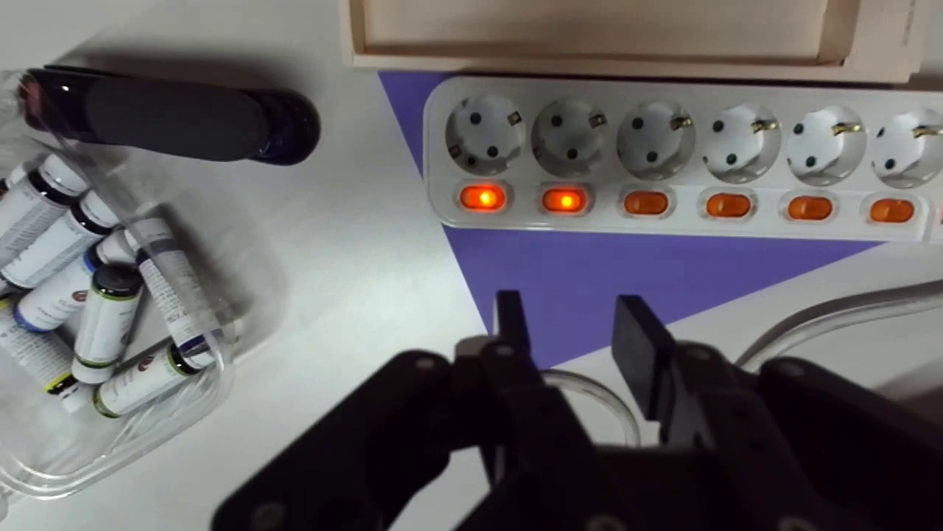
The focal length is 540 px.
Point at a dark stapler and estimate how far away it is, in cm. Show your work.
Position in the image: (177, 118)
Edges: (165, 154), (173, 80)
Apparent size = √((173 − 165)² + (154 − 80)²) = 74 px
Physical size ≈ 3.4 cm
Depth = focal length × physical size / apparent size = 540 × 3.4 / 74 = 24.8 cm
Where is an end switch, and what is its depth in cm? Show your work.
Position in the image: (482, 197)
Edges: (460, 197), (506, 197)
Apparent size = 506 − 460 = 46 px
Physical size ≈ 2.4 cm
Depth = focal length × physical size / apparent size = 540 × 2.4 / 46 = 28.2 cm
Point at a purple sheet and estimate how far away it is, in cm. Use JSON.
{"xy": [590, 266], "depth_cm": 32.2}
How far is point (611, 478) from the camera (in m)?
0.078
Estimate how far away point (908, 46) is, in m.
0.263
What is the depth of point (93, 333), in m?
0.299
